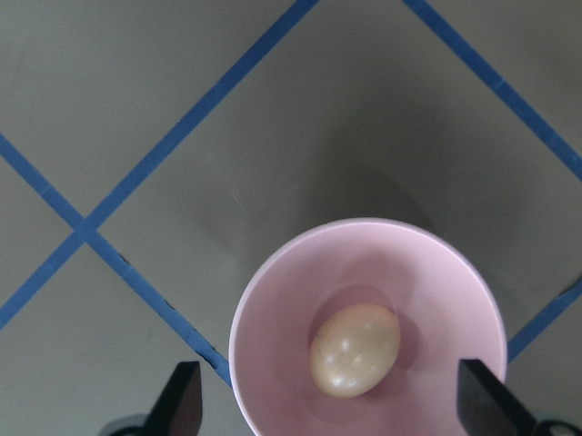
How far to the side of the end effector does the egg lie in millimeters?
21 mm to the right
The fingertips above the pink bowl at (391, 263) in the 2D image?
No
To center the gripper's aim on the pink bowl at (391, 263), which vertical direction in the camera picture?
Up
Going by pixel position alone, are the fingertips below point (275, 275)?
Yes
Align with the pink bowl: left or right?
Right
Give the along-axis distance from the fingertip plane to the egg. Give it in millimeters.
64 mm
